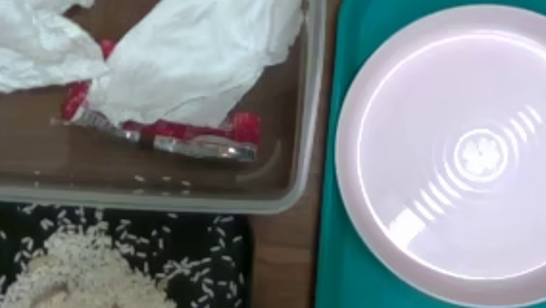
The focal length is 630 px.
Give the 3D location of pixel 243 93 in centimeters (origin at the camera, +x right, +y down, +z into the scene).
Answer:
(-1.9, -3.8, 39.5)

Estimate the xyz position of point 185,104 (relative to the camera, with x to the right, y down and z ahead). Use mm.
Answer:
(-55, -31, 391)

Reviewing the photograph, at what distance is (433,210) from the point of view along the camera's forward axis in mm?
397

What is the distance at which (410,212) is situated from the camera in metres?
0.398

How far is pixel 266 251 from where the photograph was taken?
41.1 cm

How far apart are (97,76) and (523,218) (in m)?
0.287

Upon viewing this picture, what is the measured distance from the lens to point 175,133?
38.4cm

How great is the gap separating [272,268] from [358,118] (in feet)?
0.368

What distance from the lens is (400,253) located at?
15.50 inches

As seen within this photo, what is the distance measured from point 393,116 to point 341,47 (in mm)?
56

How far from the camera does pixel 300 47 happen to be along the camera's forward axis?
16.43 inches

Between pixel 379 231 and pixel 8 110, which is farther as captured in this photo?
pixel 8 110

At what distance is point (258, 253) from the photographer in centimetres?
41.1

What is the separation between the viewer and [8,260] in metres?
0.420

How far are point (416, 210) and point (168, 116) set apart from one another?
16.7 centimetres

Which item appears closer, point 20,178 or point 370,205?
point 370,205

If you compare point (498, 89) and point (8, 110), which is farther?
point (8, 110)

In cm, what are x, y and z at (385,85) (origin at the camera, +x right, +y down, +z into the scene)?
(7.3, -4.4, 40.3)

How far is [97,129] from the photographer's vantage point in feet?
1.395

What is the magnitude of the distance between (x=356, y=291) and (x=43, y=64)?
0.249 meters

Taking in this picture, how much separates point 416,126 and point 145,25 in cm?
18.8
